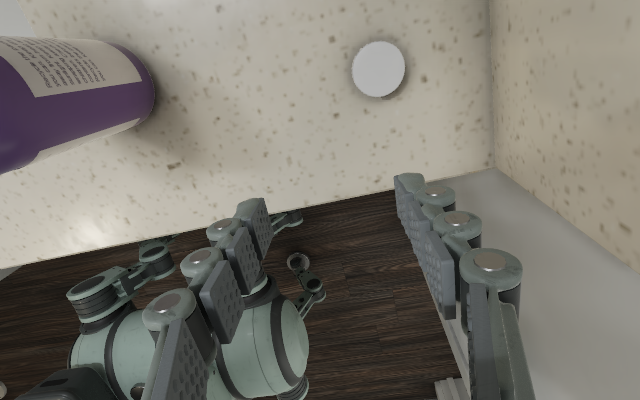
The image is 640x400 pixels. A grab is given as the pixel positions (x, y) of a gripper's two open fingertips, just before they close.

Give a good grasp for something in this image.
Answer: [[359, 106], [397, 28]]

